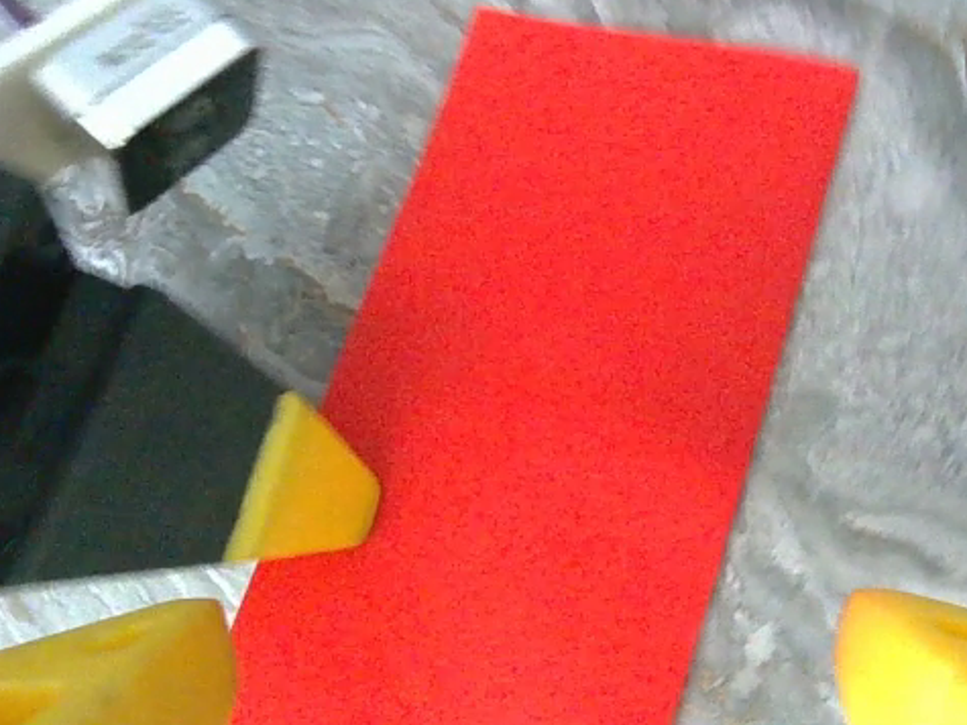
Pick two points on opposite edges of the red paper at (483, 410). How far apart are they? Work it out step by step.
Actual size: about 10.6 cm
Edge pixels: (339, 367), (739, 486)
Size in pixels = sqrt((739 - 339)^2 + (486 - 367)^2) = 417 px
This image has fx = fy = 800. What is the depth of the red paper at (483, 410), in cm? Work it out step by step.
Distance from the camera = focal length * actual size / size in pixels = 800 * 10.6 / 417 = 20.3 cm
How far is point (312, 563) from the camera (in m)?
0.192
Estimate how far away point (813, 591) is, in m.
0.170
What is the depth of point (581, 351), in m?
0.198
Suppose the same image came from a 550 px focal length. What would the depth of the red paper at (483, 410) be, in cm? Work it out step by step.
Distance from the camera = focal length * actual size / size in pixels = 550 * 10.6 / 417 = 14.0 cm
